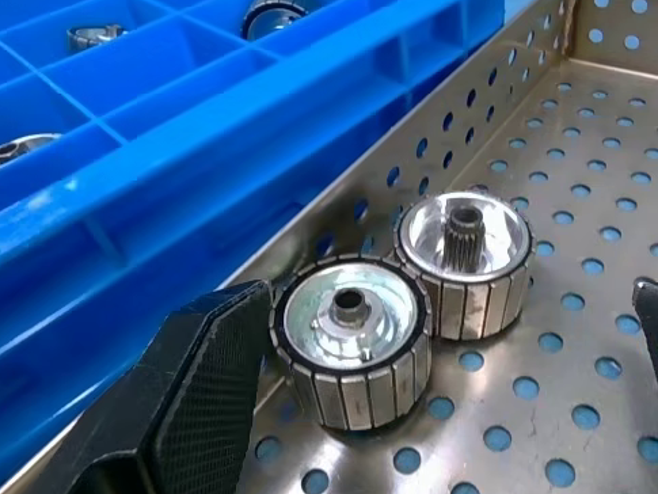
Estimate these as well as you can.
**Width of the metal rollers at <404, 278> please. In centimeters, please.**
I'd estimate 3.0 cm.

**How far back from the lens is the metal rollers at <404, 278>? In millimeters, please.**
It's 119 mm away.

